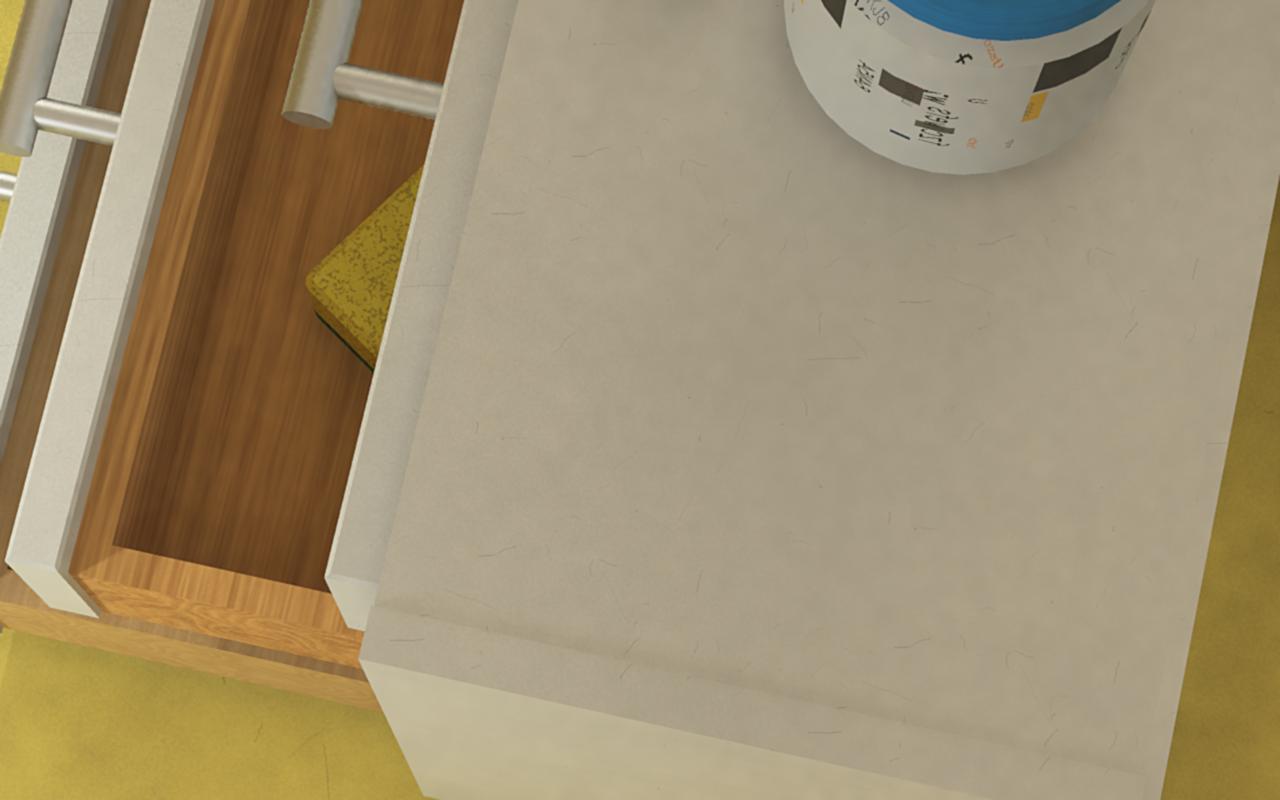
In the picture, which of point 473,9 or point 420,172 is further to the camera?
point 420,172

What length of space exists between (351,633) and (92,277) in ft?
0.321

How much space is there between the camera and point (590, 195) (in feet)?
2.357

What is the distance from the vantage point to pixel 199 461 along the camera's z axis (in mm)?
871

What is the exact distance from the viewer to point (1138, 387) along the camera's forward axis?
2.334 ft

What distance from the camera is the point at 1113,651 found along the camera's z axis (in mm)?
701

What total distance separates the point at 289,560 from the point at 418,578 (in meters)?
0.169

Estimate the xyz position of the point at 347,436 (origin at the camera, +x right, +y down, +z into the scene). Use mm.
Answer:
(-70, 9, 872)

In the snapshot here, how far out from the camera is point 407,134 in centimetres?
88.8

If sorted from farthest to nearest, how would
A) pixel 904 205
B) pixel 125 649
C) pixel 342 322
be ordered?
1. pixel 125 649
2. pixel 342 322
3. pixel 904 205

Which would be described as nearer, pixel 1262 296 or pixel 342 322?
pixel 342 322

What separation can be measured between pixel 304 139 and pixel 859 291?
21.7 cm

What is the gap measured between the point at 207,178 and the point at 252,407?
0.220 ft

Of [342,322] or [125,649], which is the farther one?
[125,649]

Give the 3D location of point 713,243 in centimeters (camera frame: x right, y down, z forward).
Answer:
(1.4, -3.1, 71.7)

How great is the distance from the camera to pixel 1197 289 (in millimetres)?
716

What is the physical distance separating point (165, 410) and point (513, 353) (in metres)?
0.157

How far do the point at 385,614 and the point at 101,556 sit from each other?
0.431ft

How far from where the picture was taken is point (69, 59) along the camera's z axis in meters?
0.907

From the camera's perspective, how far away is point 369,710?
95.5 cm

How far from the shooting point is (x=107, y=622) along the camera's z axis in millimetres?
890

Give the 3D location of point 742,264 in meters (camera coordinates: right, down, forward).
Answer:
(0.020, -0.027, 0.716)

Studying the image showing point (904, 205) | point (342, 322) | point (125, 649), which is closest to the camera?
point (904, 205)
